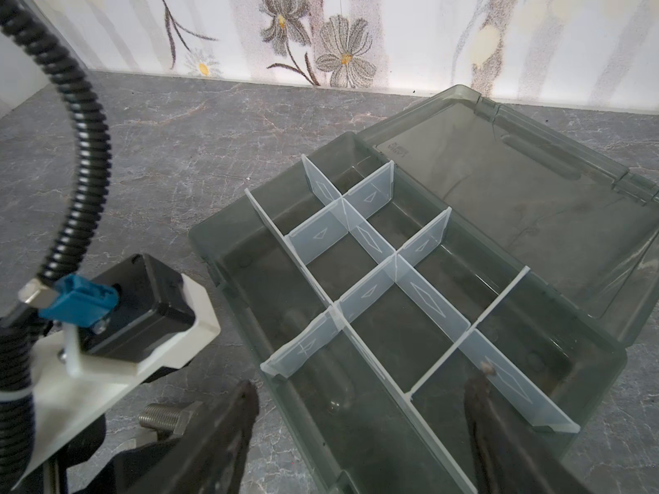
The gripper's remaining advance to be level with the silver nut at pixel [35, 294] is 0.6 centimetres.
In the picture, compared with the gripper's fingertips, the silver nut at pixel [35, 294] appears higher.
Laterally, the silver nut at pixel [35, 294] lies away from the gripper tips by 9.7 centimetres to the left.
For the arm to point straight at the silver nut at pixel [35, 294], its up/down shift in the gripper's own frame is 3.6 centimetres up.
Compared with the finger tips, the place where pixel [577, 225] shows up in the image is higher.
